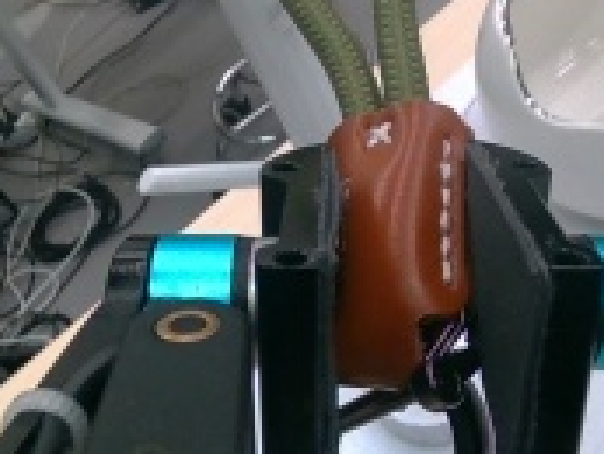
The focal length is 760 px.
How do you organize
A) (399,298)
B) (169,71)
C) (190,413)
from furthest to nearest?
(169,71), (399,298), (190,413)

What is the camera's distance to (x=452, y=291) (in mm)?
95

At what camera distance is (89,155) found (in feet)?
5.489

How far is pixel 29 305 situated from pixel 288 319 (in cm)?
144.7

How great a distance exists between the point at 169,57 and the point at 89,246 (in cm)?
56.9

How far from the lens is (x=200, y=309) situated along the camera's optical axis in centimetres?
7.6

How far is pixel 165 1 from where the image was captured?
202.9 centimetres

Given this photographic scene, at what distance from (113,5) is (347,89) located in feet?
7.111

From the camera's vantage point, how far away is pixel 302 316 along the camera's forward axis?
8.1 cm

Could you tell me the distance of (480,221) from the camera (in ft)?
0.313

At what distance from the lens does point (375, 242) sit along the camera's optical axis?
0.098m

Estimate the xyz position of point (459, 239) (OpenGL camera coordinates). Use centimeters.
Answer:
(2.1, -0.2, -9.9)

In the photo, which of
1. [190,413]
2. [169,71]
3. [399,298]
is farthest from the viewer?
[169,71]

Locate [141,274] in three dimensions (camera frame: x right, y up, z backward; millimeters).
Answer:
(-19, -5, -89)

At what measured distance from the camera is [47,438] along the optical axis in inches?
2.71

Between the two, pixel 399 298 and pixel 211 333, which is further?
pixel 399 298

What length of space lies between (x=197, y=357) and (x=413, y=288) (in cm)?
3.5

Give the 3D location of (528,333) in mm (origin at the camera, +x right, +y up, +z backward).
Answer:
(24, -11, -78)

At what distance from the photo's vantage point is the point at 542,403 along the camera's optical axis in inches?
3.13

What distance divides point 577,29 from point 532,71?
0.098 ft

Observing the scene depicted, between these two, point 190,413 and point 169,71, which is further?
point 169,71

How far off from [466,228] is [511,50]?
7.81 inches
